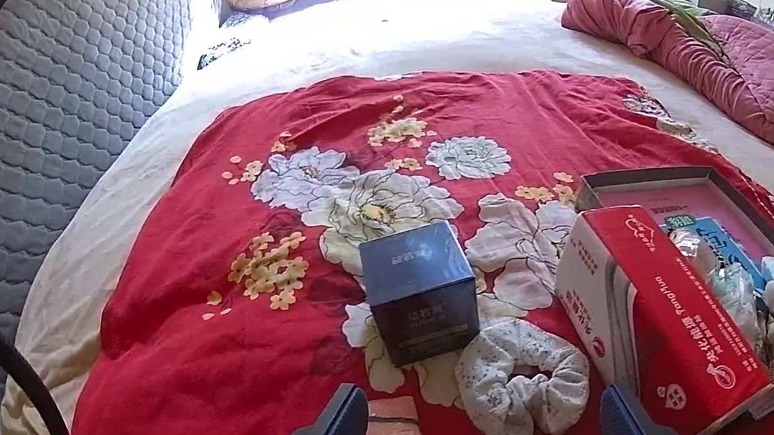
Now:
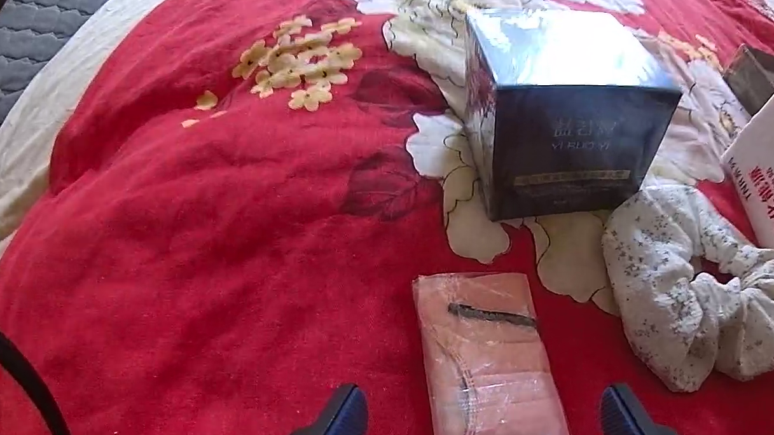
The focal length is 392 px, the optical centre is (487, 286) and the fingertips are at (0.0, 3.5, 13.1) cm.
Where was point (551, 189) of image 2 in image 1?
[426, 343]
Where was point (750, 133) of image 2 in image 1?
[560, 267]
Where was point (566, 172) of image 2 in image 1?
[428, 334]
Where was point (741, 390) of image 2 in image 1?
out of view
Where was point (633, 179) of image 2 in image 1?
[472, 327]
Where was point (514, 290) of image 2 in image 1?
[403, 405]
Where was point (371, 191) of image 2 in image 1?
[325, 361]
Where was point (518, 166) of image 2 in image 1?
[397, 338]
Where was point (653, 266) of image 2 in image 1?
[479, 379]
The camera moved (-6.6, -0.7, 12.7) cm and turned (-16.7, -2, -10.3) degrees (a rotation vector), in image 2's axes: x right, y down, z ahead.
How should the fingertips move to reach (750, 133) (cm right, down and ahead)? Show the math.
In image 1: (560, 267)
Lens distortion: too large to triangulate
Depth by eye ≈ 16.9 cm
Right of the camera ≈ 14.7 cm
Down from the camera ≈ -8.5 cm
Offset = (right, down, depth) − fingertips = (14.7, -8.5, 16.9) − (0.0, 3.5, 13.1) = (14.7, -12.0, 3.8) cm
If I closed now, would that point be between the fingertips? no
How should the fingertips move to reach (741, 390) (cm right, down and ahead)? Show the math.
In image 1: out of view, so can't triangulate
Depth by eye ≈ 14.6 cm
Right of the camera ≈ 11.5 cm
Down from the camera ≈ 4.8 cm
Offset = (right, down, depth) − fingertips = (11.5, 4.8, 14.6) − (0.0, 3.5, 13.1) = (11.5, 1.3, 1.5) cm
If I closed now, would that point be between the fingertips? no
